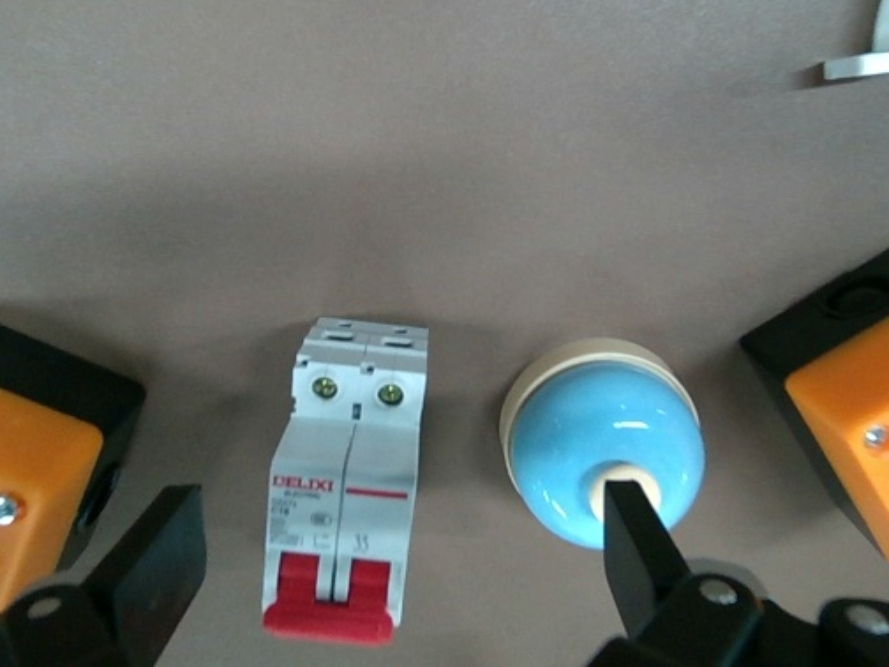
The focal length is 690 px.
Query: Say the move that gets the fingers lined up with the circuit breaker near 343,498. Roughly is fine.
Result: left by 15 mm, down by 2 mm
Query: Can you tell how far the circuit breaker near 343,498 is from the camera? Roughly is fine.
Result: 165 mm
